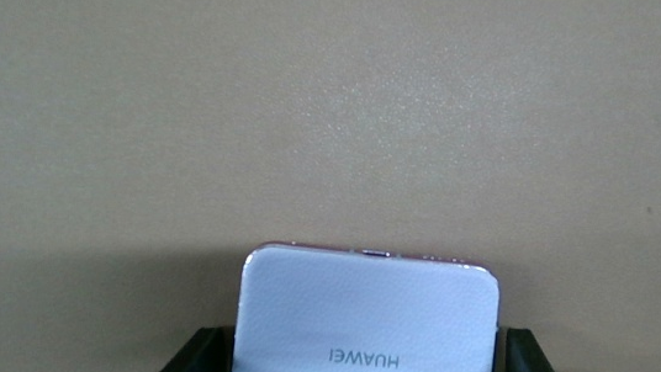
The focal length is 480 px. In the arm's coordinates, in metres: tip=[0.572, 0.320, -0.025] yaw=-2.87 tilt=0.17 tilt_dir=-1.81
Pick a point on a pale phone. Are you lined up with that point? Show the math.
Pale phone: at (363, 350)
Going straight down, the gripper lands at: (366, 339)
Offset right in the image ≈ -0.001 m
Offset up in the image ≈ 0.008 m, after correcting for the viewing angle (in raw pixels, the point is below the landing spot)
Image right, in the arm's axes = (cos(yaw), sin(yaw)) = (cos(-2.87), sin(-2.87)) = (-0.963, -0.268)
Image up, in the arm's axes = (-sin(yaw), cos(yaw)) = (0.268, -0.963)
Move = offset right × image right + offset up × image up = -0.001 × (-0.963, -0.268) + 0.008 × (0.268, -0.963) = (0.003, -0.007) m
New position = tip + move = (0.572, 0.320) + (0.003, -0.007) = (0.575, 0.313) m
Distance to move = √(0.003² + (-0.007)²) = 0.008 m
Lined up (within 0.02 m)? 0.008 < 0.02, so yes
